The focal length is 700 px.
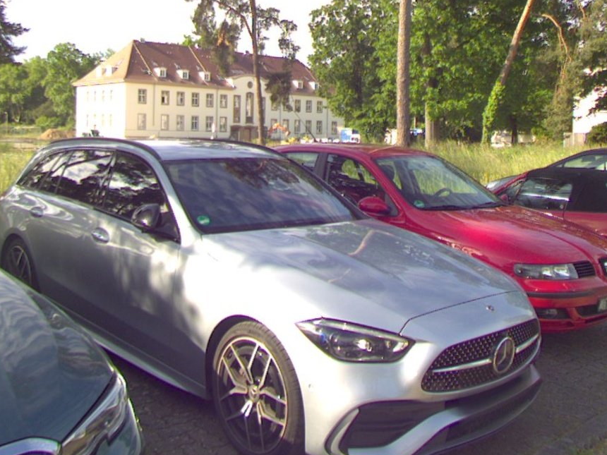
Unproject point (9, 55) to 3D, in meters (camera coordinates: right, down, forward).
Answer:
(-19.09, -10.68, 43.64)

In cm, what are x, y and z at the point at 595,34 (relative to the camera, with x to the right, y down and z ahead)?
(1886, -1207, 4533)

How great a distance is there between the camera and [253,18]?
56395 mm

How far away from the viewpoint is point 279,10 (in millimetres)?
57715

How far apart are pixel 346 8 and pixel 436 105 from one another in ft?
97.9

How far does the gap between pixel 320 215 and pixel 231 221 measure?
2.35 feet

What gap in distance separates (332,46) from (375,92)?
7.84m

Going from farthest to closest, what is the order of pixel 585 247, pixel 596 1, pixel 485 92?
pixel 485 92, pixel 596 1, pixel 585 247

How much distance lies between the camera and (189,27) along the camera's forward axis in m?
55.5

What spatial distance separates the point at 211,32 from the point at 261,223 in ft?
184

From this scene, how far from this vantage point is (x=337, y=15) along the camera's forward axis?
2956 inches

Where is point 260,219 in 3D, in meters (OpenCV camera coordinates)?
(-0.26, -0.05, 4.20)

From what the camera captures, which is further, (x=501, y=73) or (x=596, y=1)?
(x=501, y=73)

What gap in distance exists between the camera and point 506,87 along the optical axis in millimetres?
46292

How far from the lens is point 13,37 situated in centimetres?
4566

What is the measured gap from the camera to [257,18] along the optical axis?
5854cm

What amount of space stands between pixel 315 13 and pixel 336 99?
9376 millimetres

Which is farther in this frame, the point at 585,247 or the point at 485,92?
the point at 485,92

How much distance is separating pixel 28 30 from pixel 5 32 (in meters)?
2.73

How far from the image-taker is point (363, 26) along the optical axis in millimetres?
74853

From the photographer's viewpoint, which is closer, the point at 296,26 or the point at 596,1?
the point at 596,1

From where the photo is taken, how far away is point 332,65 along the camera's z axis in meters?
72.6

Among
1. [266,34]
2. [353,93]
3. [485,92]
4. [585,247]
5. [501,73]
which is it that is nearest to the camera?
[585,247]
